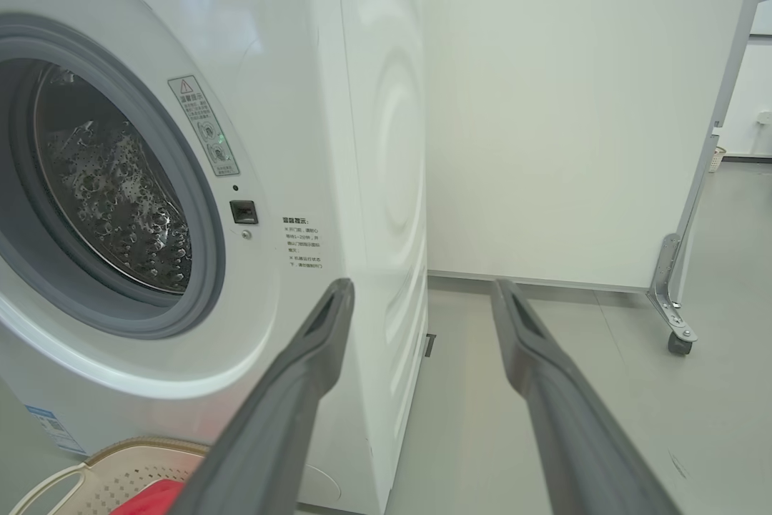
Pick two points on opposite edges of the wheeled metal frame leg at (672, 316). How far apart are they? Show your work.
Physical size ≈ 25.0 cm
Edges: (661, 248), (678, 354)
Apparent size = sqrt((678 - 661)^2 + (354 - 248)^2) = 107 px
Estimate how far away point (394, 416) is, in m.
0.499
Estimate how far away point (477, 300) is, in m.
0.982
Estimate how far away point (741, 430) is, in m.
0.579
